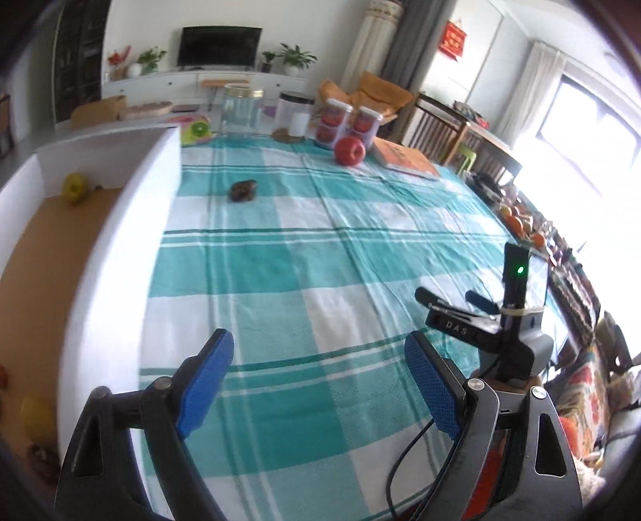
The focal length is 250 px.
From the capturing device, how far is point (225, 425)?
165 millimetres

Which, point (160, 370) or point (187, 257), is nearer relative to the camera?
point (160, 370)

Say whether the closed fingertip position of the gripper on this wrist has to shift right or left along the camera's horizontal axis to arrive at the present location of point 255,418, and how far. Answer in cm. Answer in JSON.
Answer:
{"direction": "left", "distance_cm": 5.2}

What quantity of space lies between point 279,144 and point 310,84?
8.524 ft

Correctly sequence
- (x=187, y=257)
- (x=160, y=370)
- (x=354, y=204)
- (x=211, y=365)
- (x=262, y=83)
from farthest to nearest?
(x=262, y=83) > (x=354, y=204) > (x=187, y=257) > (x=160, y=370) > (x=211, y=365)

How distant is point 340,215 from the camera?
38.9cm

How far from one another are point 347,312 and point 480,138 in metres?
3.502

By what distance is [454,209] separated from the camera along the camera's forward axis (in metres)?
0.551

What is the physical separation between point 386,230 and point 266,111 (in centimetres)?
248.9

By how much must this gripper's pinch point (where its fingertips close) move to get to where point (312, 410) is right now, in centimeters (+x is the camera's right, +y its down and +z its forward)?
(-0.4, 9.5, 6.3)

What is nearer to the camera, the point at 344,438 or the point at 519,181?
the point at 344,438

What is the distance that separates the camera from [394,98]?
1.914 m

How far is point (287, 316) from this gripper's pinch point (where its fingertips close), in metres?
0.126

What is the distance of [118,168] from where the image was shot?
0.270m

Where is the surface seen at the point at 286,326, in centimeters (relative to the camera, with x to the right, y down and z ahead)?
(-3.1, 6.2, 24.4)

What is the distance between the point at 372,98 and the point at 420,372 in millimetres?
2584

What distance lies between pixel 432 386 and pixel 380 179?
52.1 cm

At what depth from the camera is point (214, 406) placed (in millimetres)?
173

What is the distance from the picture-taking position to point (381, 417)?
20.0cm

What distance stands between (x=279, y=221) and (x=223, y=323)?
172 mm

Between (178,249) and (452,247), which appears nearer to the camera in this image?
(178,249)

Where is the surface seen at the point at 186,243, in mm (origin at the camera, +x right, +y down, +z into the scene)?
(-161, -27, 274)

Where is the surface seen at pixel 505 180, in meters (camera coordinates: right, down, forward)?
(2.435, -1.089, 2.374)

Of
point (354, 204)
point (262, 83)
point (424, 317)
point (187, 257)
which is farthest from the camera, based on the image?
point (262, 83)

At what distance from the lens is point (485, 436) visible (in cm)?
4.6

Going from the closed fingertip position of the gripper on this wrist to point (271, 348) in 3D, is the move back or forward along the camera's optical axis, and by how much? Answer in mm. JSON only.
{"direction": "forward", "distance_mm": 94}

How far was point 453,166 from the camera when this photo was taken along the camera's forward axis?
202.9cm
